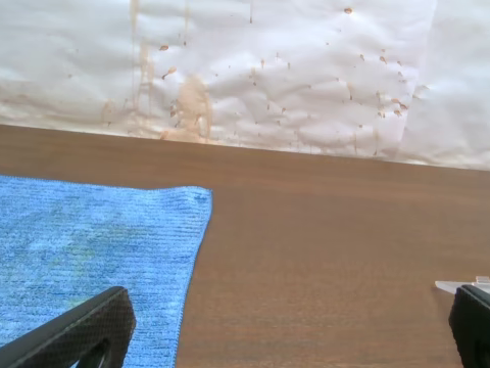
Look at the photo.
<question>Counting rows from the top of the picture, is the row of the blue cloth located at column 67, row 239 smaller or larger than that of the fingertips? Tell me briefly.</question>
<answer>The row number is smaller for the blue cloth located at column 67, row 239.</answer>
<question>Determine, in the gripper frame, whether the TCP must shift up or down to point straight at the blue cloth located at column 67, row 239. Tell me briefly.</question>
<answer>It's down.</answer>
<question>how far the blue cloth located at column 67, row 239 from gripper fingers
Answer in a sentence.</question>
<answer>Measured from the fingertips, the blue cloth located at column 67, row 239 is 34.0 cm away.</answer>
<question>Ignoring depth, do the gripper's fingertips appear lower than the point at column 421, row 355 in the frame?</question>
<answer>No.</answer>
